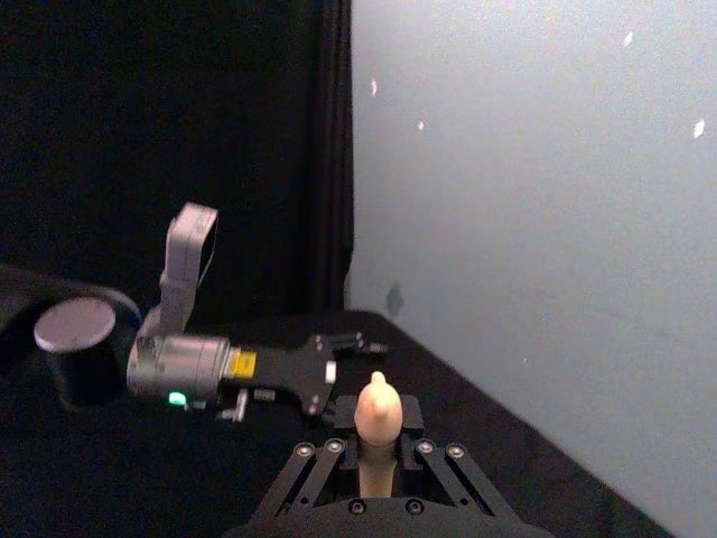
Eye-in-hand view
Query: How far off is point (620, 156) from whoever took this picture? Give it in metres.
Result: 0.429 metres
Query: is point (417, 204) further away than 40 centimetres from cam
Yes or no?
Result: yes
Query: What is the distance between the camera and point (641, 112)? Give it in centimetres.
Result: 40.8 centimetres
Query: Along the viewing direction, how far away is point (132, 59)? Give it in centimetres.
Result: 81.1 centimetres
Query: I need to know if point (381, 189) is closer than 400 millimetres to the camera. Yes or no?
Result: no
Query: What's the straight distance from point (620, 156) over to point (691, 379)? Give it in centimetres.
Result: 21.6 centimetres
